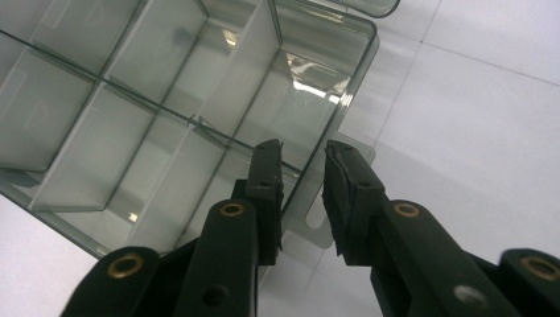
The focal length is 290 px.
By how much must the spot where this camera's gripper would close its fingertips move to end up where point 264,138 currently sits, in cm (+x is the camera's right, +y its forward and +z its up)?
(-1.6, 3.8, 1.7)

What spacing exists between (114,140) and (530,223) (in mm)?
198

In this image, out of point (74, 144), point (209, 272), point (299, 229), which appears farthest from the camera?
point (74, 144)

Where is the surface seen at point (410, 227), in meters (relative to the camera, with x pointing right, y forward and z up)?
(0.029, 0.064, -0.016)

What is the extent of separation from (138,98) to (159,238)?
0.06 meters

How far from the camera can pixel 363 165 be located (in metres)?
0.08

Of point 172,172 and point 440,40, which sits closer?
point 172,172

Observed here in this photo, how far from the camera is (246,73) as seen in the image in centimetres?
13.5

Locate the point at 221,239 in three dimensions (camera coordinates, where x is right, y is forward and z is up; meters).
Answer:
(-0.012, 0.061, -0.017)

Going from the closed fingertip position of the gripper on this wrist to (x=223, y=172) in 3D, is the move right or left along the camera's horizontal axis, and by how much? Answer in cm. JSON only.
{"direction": "left", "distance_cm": 3.8}

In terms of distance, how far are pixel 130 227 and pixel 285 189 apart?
8.7cm

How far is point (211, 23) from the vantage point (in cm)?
16.8

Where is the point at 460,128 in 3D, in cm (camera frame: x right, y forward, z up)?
(8.7, 13.7, 1.4)

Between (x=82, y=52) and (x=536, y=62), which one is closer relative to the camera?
(x=536, y=62)

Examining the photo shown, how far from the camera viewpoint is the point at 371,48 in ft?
0.34

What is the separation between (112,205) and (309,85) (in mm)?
126

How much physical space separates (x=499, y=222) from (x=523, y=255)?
0.284 ft

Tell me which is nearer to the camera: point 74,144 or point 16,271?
point 74,144

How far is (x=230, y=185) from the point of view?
5.83 inches

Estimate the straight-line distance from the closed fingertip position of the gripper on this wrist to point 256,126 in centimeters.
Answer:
5.0

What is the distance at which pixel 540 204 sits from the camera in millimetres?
126

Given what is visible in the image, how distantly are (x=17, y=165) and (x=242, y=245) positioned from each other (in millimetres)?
163

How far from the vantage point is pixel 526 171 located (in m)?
0.13

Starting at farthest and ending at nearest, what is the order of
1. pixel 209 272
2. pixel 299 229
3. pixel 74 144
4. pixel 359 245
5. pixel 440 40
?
pixel 440 40, pixel 74 144, pixel 299 229, pixel 359 245, pixel 209 272

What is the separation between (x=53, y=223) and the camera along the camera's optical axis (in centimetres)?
11.9

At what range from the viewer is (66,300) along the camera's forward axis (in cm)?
15.3

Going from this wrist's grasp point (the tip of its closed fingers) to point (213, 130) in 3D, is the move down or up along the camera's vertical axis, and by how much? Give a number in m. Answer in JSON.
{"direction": "up", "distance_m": 0.018}
